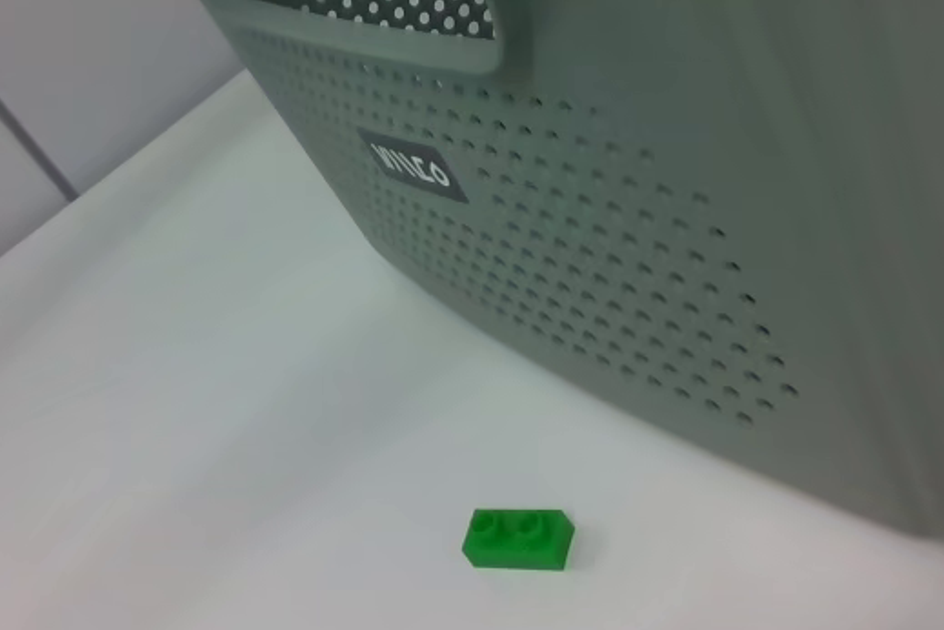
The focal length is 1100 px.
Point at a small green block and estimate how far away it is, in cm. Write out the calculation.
Location: (502, 539)
Edge pixels: (464, 539), (572, 539)
Span in pixels = 572 - 464 = 108 px
Real span ≈ 3.3 cm
Distance from the camera = focal length · real span / span in pixels = 1100 · 3.3 / 108 = 33.6 cm
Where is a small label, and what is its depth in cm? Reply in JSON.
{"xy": [413, 164], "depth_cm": 34.6}
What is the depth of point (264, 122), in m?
0.71
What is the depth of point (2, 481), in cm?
53.3
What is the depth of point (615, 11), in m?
0.20
